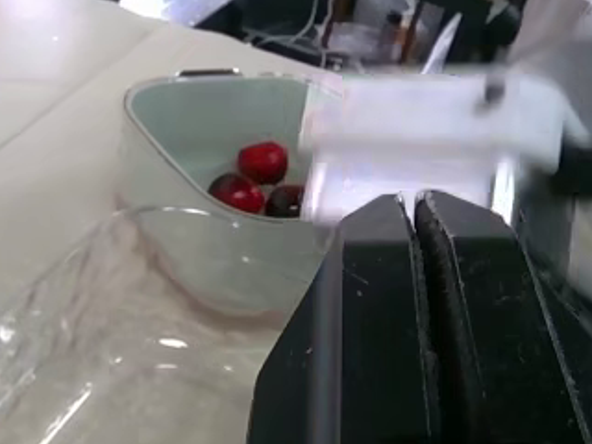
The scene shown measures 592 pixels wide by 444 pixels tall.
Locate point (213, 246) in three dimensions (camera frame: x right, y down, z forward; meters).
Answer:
(-0.035, 0.011, 0.328)

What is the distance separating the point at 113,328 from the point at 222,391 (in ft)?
0.184

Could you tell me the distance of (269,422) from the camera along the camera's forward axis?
6.4cm

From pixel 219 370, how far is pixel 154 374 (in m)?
0.029

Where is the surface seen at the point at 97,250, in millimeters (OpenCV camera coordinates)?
(-86, 12, 328)

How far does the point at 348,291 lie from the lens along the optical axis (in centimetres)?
6.9

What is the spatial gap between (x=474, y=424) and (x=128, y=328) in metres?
0.297

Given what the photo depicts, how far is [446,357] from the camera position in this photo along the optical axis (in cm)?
6.5

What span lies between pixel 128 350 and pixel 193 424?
4.6 centimetres

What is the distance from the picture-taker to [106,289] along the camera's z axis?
1.095 ft

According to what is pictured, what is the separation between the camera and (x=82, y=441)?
30.0cm

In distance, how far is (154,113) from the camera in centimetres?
41.9

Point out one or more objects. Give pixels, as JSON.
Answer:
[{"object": "colander", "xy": [180, 115]}, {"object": "clear bowl", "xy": [30, 443]}]

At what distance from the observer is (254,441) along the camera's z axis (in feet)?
0.209

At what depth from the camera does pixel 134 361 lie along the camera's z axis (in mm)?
335
